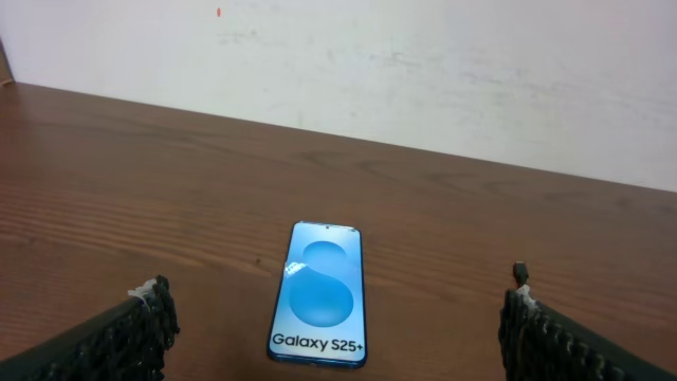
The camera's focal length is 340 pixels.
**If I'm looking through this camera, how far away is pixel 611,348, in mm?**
66 mm

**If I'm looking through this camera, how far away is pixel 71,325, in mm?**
246 mm

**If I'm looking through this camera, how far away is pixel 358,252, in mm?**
349 mm

